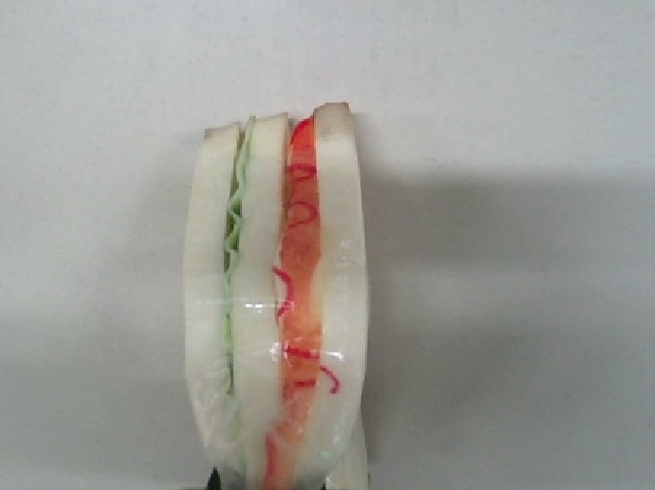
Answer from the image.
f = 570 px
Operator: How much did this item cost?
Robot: Can't tell from the photo.
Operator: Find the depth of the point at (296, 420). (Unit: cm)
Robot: 12.0
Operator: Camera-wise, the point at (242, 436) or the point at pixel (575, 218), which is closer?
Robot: point at (242, 436)
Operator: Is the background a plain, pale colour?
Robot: Yes, it is.
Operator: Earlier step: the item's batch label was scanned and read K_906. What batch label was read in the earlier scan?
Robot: The batch label was K_906.
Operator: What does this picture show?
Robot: It shows what looks like a wrapped white-bread sandwich with green and orange-red fillings, in front of a plain pale grey surface.
